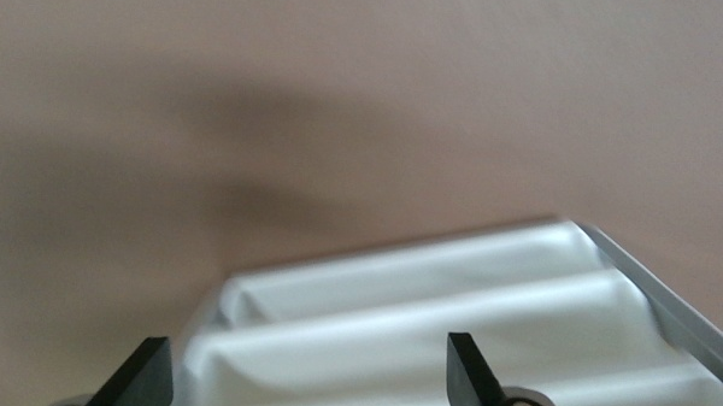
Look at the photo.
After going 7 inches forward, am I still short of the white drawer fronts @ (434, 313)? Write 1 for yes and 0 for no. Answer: 0
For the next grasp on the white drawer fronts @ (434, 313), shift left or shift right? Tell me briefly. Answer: Going by the photo, right.
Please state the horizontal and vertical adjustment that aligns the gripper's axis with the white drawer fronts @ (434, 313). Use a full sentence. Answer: Move the gripper 2.5 inches to the right and 1.2 inches down.
